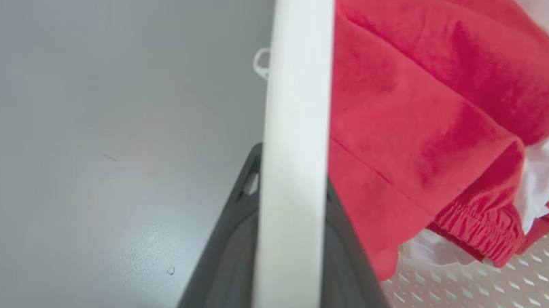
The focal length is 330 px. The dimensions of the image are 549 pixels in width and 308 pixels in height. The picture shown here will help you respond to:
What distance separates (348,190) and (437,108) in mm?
52

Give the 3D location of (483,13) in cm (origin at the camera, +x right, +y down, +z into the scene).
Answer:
(8.9, -6.0, 13.6)

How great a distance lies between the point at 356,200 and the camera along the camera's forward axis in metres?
0.14

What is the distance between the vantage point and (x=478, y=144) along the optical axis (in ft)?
0.44

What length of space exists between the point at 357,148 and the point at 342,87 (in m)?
0.03

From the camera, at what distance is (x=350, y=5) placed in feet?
0.45

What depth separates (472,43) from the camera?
5.27 inches

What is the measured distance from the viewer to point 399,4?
0.443 feet

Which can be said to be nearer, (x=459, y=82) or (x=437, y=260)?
(x=459, y=82)

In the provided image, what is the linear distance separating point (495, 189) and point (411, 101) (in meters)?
0.05

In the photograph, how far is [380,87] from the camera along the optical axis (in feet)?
0.44

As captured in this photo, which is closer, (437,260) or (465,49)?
(465,49)

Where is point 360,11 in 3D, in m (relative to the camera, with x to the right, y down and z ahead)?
(0.036, -0.060, 0.136)

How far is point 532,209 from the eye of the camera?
181 mm

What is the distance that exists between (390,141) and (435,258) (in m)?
0.13

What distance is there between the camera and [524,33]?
133 millimetres

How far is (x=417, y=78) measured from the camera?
0.14 meters

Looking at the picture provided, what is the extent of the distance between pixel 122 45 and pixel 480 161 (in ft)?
0.69

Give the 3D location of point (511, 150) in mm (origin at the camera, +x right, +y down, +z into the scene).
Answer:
(99, -1, 137)

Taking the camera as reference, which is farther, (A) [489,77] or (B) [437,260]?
(B) [437,260]
